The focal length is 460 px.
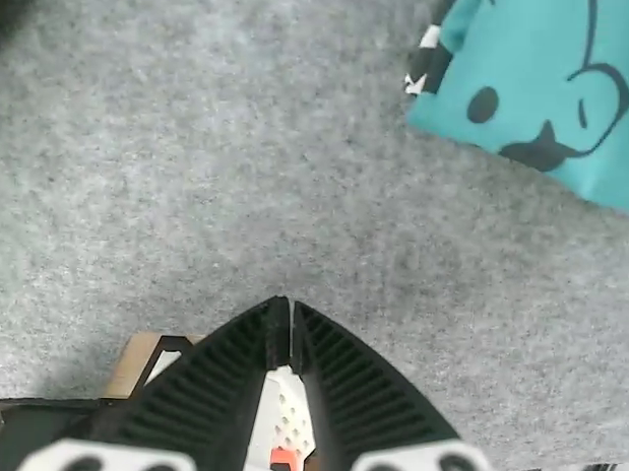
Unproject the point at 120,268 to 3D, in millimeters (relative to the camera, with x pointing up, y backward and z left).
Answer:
(-16, -226, 95)

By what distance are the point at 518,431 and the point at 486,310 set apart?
0.090 meters

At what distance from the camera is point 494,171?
189 millimetres

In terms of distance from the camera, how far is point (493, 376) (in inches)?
9.49

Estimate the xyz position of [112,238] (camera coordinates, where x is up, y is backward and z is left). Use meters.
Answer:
(-0.001, -0.217, 0.095)

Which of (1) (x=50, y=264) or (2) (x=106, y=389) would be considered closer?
(1) (x=50, y=264)

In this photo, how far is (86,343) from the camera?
0.253 metres

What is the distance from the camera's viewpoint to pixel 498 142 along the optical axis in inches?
5.80

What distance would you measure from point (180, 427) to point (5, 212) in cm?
18.1

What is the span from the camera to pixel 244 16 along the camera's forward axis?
0.166m

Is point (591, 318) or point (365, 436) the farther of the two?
point (591, 318)

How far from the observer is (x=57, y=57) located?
0.584 ft

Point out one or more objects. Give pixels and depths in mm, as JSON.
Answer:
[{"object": "teal shirt", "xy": [540, 90], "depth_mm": 138}]

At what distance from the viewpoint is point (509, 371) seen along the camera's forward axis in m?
0.239

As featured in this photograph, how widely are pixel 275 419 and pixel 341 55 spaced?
0.183m

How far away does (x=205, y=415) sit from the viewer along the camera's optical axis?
0.292ft

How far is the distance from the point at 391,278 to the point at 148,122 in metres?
0.127

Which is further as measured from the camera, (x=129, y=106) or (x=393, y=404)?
(x=129, y=106)
